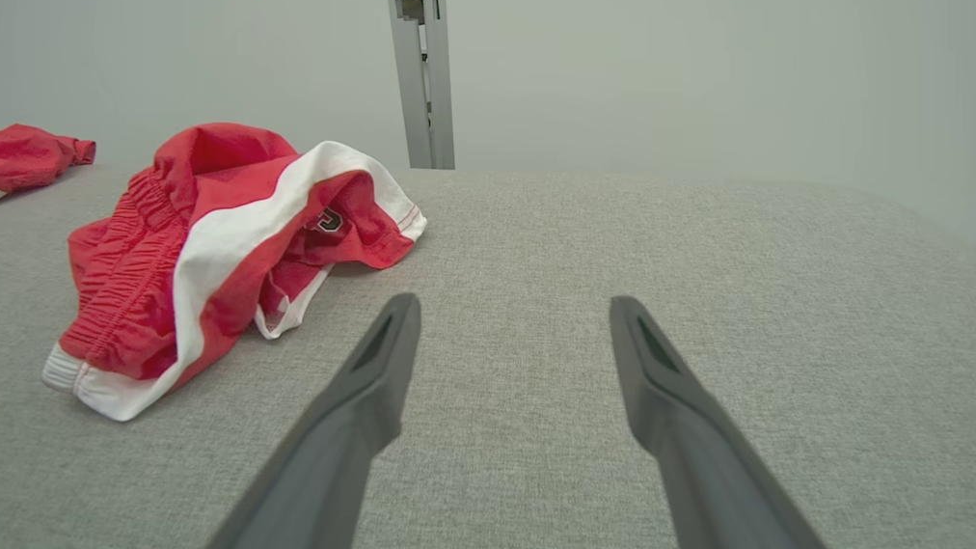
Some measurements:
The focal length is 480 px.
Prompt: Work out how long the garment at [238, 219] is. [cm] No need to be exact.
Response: 17 cm.

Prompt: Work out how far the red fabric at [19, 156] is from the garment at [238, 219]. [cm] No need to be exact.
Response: 40 cm.

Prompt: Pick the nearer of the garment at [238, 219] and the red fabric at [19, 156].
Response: The garment.

